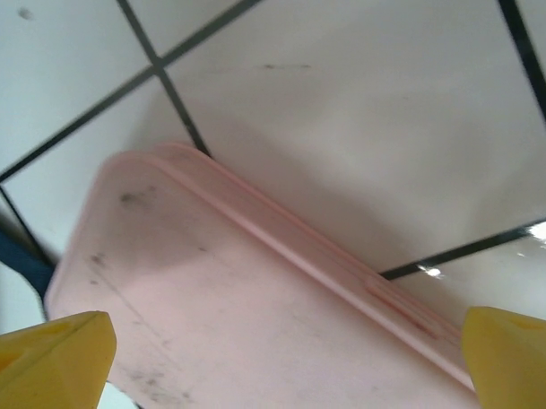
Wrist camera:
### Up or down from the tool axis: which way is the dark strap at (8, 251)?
down

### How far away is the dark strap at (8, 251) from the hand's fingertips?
147 mm

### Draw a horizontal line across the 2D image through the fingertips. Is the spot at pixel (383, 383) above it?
no

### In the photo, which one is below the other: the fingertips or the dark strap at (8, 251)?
the fingertips

